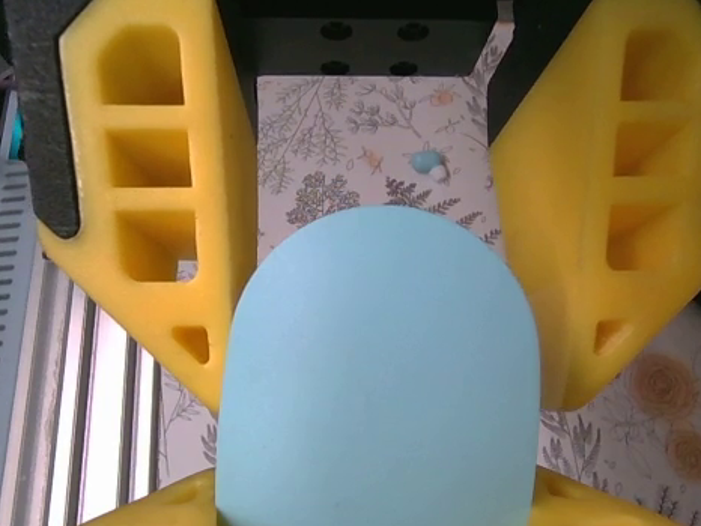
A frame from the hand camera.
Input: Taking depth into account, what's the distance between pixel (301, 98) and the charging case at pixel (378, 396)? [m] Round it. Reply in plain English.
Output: About 0.41 m apart.
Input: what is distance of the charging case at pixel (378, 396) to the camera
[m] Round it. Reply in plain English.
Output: Depth: 0.07 m.
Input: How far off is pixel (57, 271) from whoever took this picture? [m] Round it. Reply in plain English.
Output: About 0.40 m from the camera.
